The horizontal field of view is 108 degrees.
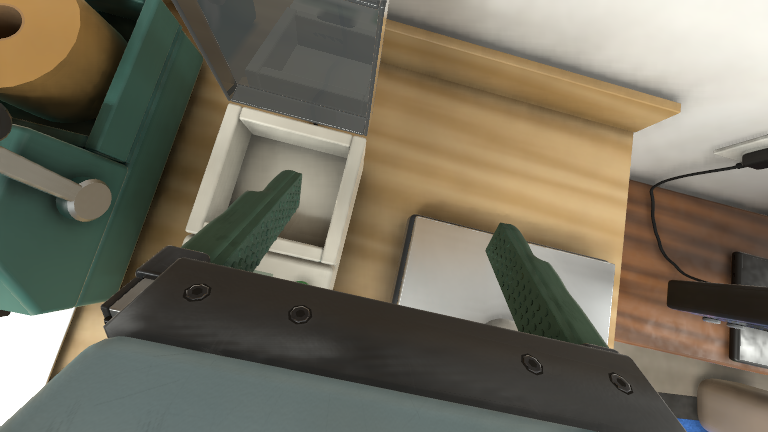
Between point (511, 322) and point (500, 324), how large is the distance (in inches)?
0.60

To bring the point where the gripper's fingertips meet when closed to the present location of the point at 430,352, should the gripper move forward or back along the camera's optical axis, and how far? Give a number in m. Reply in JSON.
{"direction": "back", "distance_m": 0.095}

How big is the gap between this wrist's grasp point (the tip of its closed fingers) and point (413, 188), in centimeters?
28.5

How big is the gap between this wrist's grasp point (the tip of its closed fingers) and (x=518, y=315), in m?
0.073

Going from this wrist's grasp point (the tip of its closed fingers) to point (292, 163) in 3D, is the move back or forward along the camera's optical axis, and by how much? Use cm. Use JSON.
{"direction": "forward", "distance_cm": 20.6}

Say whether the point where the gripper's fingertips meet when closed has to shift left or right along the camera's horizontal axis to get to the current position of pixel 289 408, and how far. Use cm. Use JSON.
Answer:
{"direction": "left", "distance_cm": 2.2}

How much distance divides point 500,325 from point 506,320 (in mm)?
21

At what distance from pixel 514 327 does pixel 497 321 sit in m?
0.033

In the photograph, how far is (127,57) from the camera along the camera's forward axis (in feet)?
1.007

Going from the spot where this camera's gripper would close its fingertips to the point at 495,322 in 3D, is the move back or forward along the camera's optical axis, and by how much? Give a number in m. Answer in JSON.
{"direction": "forward", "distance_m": 0.201}

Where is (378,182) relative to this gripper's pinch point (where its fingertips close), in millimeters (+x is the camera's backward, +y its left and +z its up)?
(-275, 16, 50)

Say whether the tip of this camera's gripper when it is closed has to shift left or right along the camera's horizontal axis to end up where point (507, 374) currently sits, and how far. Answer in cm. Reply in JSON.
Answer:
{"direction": "right", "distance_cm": 1.7}

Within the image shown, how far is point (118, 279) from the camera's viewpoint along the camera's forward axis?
35.7 cm

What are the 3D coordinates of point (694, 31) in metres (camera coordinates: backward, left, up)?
(-0.324, -0.357, 0.212)

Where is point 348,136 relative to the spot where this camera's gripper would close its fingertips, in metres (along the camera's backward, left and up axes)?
(-0.172, 0.049, 0.090)

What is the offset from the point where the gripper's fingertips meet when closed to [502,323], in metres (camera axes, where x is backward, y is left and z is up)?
(-0.191, -0.137, -0.132)

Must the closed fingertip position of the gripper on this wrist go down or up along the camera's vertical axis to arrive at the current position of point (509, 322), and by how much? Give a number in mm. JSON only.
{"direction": "down", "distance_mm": 131}

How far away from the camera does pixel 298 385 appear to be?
4.6 centimetres

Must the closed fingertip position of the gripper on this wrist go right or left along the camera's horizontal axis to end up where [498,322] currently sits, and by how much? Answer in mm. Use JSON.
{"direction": "right", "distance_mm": 134}

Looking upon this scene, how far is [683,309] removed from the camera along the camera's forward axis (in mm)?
502
